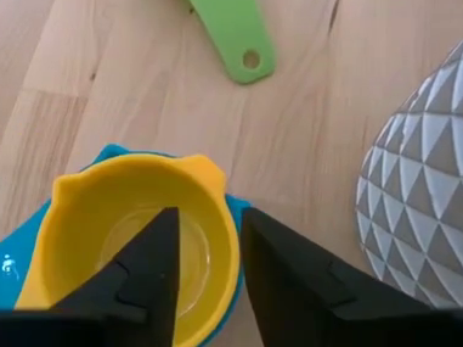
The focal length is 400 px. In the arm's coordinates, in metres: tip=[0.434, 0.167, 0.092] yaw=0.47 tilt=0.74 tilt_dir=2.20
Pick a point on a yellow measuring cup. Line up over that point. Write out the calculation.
Yellow measuring cup: at (99, 214)
Spot straight below the gripper: (225, 265)
Gap right in the picture ≈ -0.047 m
Gap up in the picture ≈ 0.014 m
Picture right, in the arm's axes = (cos(yaw), sin(yaw)) = (cos(0.47), sin(0.47)) = (0.892, 0.453)
Picture up, in the arm's axes = (-sin(yaw), cos(yaw)) = (-0.453, 0.892)
Move = gap right · picture right + gap up · picture up = -0.047 · (0.892, 0.453) + 0.014 · (-0.453, 0.892) = (-0.048, -0.009) m
New position = tip + move = (0.434, 0.167) + (-0.048, -0.009) = (0.386, 0.158) m
Distance to move = √((-0.048)² + (-0.009)²) = 0.049 m
Lined up to begin with (within 0.02 m)? 0.049 ≥ 0.02, so no
